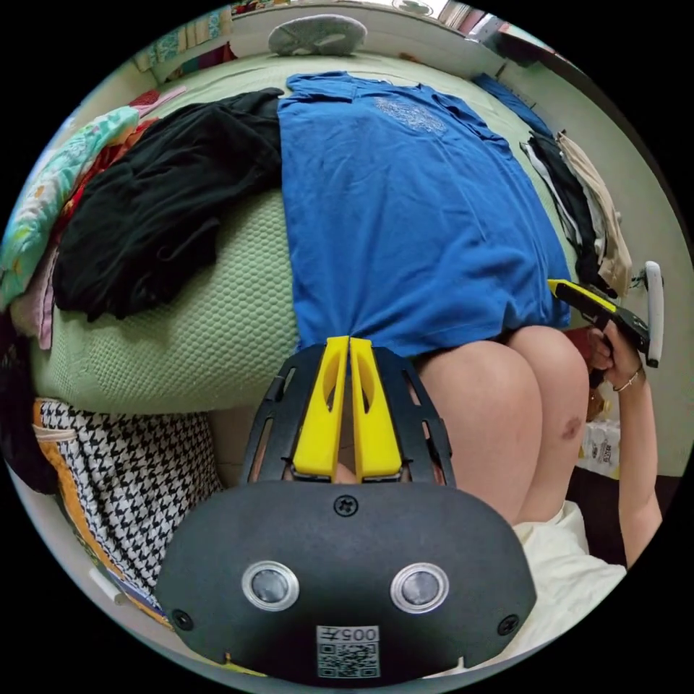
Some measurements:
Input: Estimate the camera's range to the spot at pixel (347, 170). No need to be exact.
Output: It's 18 cm away.
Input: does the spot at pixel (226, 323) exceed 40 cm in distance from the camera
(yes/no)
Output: No
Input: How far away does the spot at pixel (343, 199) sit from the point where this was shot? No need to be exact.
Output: Roughly 19 cm.
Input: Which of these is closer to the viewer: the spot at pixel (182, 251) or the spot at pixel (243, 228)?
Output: The nearer one is the spot at pixel (182, 251).
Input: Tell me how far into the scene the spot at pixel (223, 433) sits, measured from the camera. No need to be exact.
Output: Estimated at 61 cm.
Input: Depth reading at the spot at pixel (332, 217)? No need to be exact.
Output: That's 19 cm.
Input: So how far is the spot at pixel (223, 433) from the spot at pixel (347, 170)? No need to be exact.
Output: About 81 cm apart.
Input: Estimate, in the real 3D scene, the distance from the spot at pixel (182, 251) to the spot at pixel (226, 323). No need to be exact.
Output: I get 9 cm.
